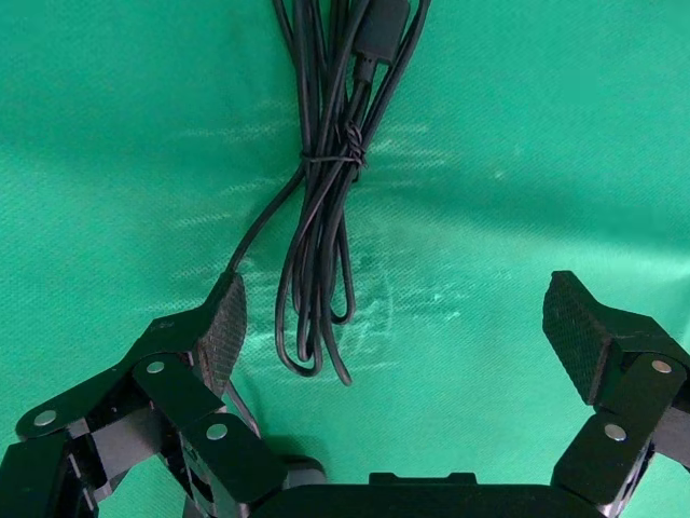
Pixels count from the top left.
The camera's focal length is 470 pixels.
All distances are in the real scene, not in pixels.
The segment joining point (157, 168) and point (528, 209) has a length of 137 mm.
Comparing point (680, 66) and point (346, 110), the more distant object is point (680, 66).
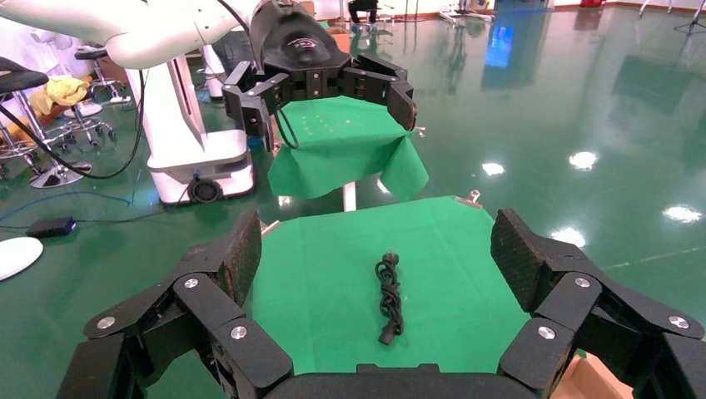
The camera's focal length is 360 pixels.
The segment joining point (156, 99) and point (163, 110) has a length of 24 mm.
